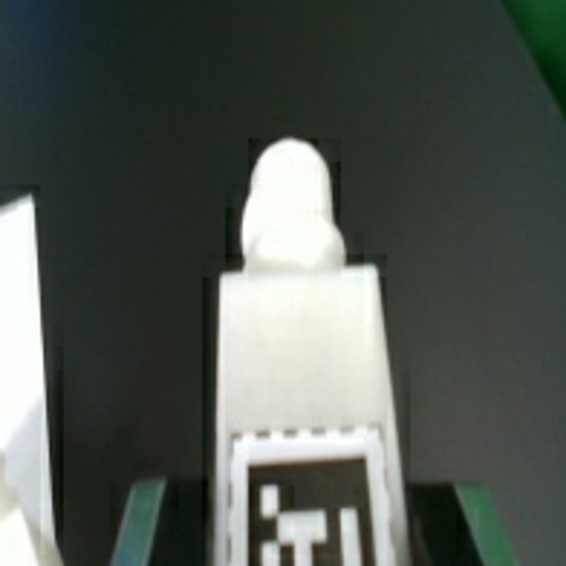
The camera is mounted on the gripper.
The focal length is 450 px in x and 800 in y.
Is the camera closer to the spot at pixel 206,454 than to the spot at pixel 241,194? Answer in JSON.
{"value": true}
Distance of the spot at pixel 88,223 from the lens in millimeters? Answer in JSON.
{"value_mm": 195}
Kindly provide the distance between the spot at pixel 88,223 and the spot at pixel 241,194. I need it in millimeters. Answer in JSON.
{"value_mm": 66}
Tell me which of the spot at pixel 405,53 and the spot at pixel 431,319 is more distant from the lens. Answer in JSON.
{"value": "spot at pixel 405,53"}
